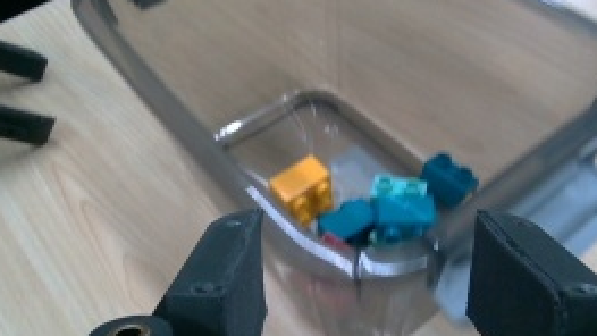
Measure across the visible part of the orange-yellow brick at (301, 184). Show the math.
Actual size ≈ 3.1 cm
Endpoints: (291, 169), (321, 212)
Size in the image = √((321 - 291)² + (212 - 169)²) = 52 px
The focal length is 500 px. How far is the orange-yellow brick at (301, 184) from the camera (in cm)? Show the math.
Distance from the camera = focal length × actual size / size in the image = 500 × 3.1 / 52 = 29.8 cm
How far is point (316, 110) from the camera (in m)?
0.37
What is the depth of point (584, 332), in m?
0.07
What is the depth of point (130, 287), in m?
0.29
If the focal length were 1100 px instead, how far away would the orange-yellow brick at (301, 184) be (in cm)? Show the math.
Distance from the camera = focal length × actual size / size in the image = 1100 × 3.1 / 52 = 65.6 cm
